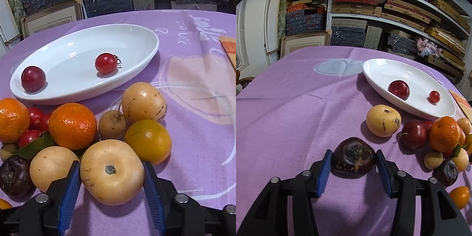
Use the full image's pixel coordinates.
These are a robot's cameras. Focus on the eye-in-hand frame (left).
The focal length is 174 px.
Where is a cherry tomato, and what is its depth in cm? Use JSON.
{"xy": [106, 64], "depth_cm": 22.8}
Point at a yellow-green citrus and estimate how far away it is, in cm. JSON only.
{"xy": [148, 141], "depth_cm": 12.5}
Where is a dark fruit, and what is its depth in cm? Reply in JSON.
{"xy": [13, 175], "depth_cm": 13.9}
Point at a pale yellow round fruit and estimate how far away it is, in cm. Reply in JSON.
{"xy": [112, 171], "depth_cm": 11.0}
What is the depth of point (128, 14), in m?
0.54
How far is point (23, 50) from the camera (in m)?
0.53
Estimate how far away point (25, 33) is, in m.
1.33
